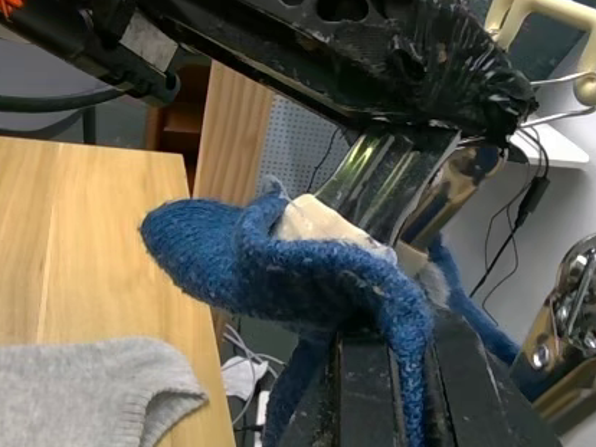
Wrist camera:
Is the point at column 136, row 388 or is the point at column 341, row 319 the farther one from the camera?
point at column 136, row 388
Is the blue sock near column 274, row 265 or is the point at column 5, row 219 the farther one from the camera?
point at column 5, row 219
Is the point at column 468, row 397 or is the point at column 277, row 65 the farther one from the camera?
point at column 277, row 65
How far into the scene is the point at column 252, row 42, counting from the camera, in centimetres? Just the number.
9.4
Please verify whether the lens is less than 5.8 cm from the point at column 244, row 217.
No
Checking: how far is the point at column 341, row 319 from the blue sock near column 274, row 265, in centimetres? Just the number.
1.3
